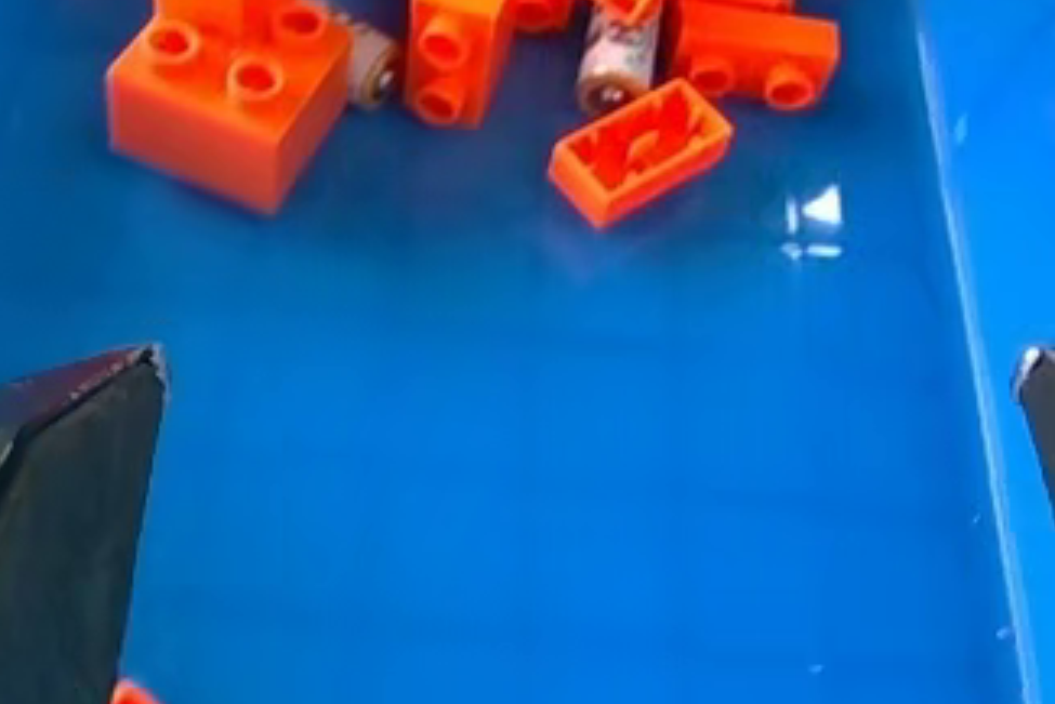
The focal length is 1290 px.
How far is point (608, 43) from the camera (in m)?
0.230
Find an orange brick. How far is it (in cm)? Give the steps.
Position in the image: (225, 115)
Endpoints: (134, 42), (327, 129)
Span in the image = sqrt((327 - 134)**2 + (129 - 42)**2) = 212 px
Real span ~ 3.3 cm
Depth = focal length * real span / span in the image = 1290 * 3.3 / 212 = 20.1 cm
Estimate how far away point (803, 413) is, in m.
0.212
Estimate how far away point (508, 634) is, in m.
0.187
